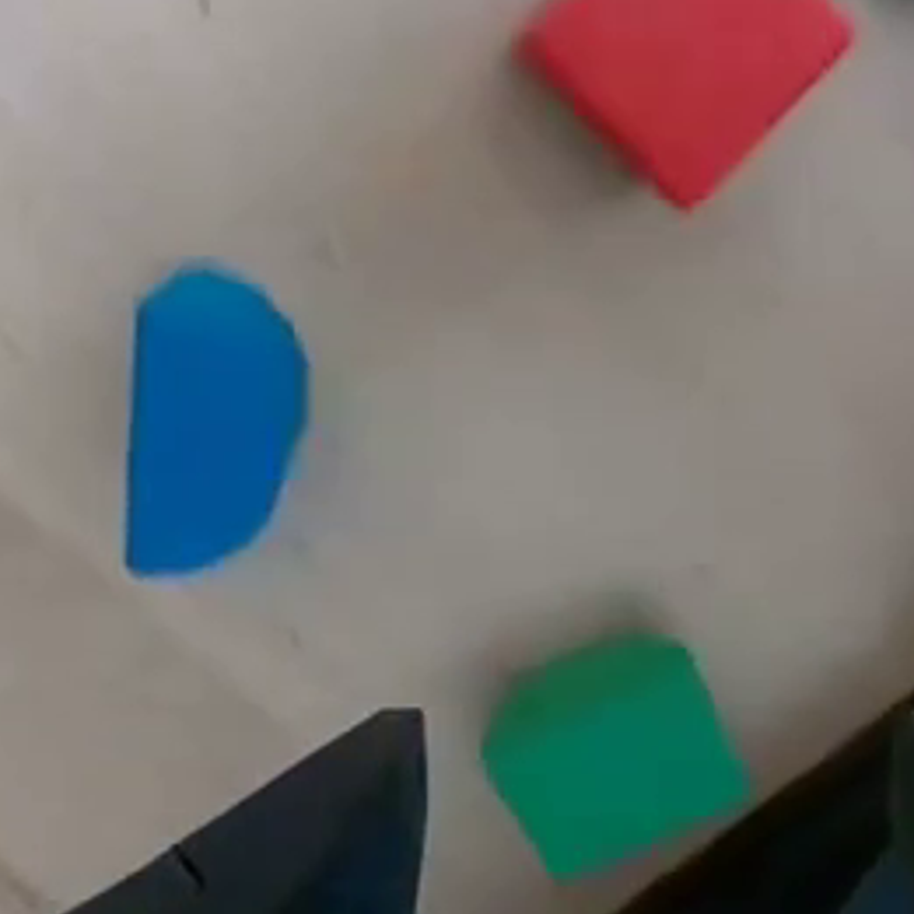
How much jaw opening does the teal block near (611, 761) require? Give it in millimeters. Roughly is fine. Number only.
38
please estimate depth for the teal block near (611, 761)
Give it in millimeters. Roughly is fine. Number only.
188
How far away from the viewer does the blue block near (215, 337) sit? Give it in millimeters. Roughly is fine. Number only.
150
